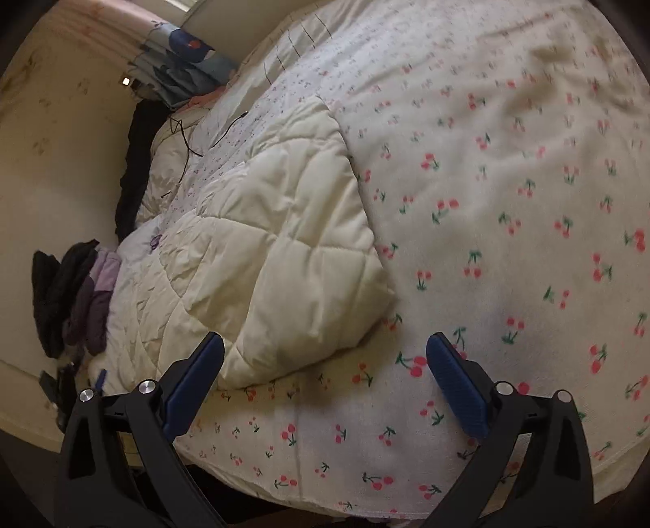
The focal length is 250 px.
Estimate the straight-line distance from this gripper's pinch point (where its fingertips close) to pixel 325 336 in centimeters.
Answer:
1.9

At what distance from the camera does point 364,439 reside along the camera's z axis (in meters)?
0.128

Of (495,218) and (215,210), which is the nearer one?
(495,218)

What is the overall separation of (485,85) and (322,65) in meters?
0.360

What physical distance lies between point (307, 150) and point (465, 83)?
168 mm

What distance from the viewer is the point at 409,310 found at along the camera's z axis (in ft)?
0.473

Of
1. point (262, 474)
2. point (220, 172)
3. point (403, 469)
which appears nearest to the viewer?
point (403, 469)

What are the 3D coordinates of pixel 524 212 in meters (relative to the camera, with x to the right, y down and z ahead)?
(0.119, -0.031, 0.110)

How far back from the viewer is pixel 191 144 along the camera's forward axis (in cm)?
77.1

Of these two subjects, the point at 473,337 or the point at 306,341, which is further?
the point at 306,341

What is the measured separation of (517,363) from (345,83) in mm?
377

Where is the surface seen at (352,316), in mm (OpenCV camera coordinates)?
(17, 30, 145)

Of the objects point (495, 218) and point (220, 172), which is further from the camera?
point (220, 172)

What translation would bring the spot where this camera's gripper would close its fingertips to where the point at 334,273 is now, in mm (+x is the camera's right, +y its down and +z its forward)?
(6, -32, 20)

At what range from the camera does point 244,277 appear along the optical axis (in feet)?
0.654

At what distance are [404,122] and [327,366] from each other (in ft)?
0.708

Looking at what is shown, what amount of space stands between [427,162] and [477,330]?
12.5 cm

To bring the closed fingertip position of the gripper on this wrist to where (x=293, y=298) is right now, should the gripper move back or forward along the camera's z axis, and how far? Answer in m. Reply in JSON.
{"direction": "forward", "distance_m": 0.030}

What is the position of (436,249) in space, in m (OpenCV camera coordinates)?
(0.071, -0.010, 0.145)

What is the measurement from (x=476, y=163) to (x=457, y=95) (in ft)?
0.281

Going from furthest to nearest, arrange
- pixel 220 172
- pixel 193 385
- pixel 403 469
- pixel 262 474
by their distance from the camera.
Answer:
pixel 220 172 > pixel 262 474 > pixel 403 469 > pixel 193 385

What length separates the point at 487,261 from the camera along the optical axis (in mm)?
121

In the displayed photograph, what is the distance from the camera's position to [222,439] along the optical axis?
20.4cm

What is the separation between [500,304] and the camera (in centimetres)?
10.8

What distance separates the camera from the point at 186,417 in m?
0.069

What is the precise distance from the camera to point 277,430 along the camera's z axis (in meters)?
0.171

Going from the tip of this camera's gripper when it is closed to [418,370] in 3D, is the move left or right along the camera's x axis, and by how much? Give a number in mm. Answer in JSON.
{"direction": "right", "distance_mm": 54}
